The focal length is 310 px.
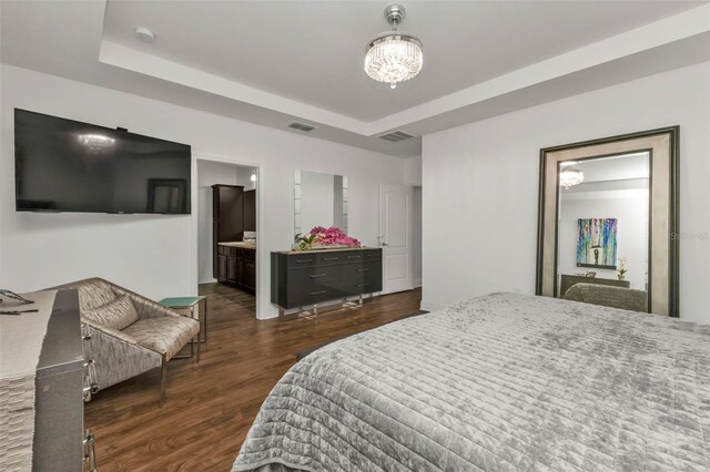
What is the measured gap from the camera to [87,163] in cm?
261

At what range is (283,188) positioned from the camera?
4.49 m

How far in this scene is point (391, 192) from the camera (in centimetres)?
593

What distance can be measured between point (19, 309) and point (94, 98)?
103 inches

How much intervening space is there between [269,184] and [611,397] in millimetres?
4069

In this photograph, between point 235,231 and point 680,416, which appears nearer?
point 680,416

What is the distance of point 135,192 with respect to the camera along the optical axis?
2.95 m

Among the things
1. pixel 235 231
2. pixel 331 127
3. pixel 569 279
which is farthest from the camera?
pixel 235 231

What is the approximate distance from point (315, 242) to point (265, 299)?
107cm

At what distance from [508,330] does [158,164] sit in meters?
3.37

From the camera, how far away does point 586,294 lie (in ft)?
9.56

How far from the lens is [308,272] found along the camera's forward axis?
14.2 ft

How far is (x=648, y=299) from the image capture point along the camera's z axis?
273 cm

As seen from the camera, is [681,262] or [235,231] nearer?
[681,262]

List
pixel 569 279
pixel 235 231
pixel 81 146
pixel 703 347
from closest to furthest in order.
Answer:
pixel 703 347 → pixel 81 146 → pixel 569 279 → pixel 235 231

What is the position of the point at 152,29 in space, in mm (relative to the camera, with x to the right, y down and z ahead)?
(-1565, -1599, 2410)

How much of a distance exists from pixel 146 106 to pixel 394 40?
9.13 ft

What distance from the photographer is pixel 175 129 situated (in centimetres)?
350

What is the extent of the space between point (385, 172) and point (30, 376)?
5.53 meters

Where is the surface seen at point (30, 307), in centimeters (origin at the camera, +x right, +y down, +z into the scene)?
(-140, 31, 134)

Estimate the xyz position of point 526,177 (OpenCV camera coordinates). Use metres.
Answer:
(1.97, -0.67, 3.59)

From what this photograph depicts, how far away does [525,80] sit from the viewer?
3.01 metres

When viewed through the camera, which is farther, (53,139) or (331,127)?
(331,127)
